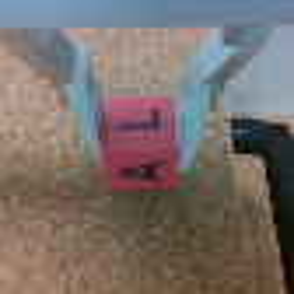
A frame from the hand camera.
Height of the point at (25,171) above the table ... 0 inches
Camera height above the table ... 7 inches
